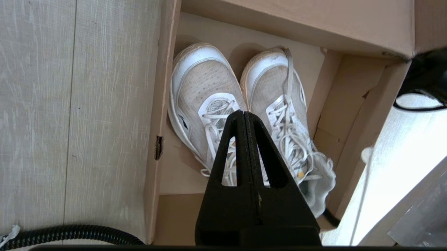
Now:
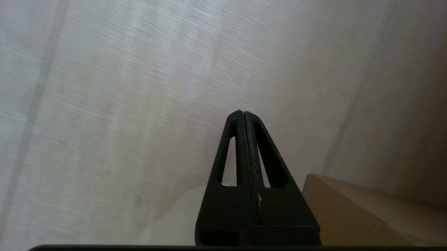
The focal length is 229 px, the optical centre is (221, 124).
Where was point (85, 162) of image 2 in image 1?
[123, 50]
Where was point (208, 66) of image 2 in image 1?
out of view
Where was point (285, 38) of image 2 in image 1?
out of view
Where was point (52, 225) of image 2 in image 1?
[112, 84]
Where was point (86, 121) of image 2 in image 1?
[121, 27]
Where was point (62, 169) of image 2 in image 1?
[112, 54]
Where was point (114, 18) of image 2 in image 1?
out of view
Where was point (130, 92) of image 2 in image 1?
[141, 10]
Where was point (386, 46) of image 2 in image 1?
out of view
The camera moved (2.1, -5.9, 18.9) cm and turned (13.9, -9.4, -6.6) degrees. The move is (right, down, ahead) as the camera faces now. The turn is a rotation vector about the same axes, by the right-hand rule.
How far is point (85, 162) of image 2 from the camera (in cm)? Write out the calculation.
Same point in image 1: (123, 50)
Lens distortion: small
Without the rotation = (123, 50) rotated by (-13.9, 9.4, 6.6) degrees = (174, 103)
Disparity in x = 174 - 85 = 89 px
Pixels from centre = 174 - 221 = -47 px
Depth = (focal length · move right - pixels from centre · move ahead) / disparity = (229 · 2.1 - (-47) · 18.9) / 89 = (480.9 - (-888.3)) / 89 = 1369.2 / 89 = 15.4 cm
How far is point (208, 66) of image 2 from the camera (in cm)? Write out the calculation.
Same point in image 1: out of view, so can't triangulate
Depth ≈ 15.5 cm
